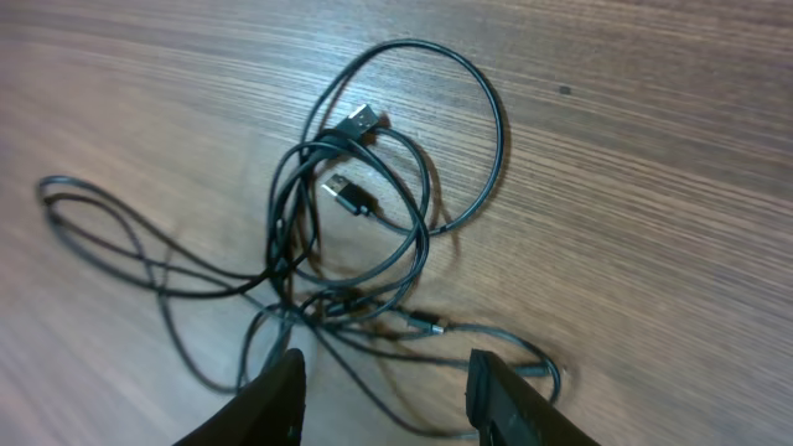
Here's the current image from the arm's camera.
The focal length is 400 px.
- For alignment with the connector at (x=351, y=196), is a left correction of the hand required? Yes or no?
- yes
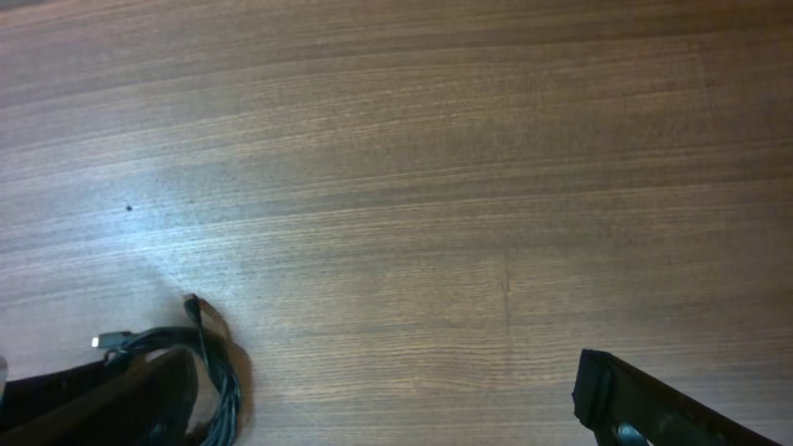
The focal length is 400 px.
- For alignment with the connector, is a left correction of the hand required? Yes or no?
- yes
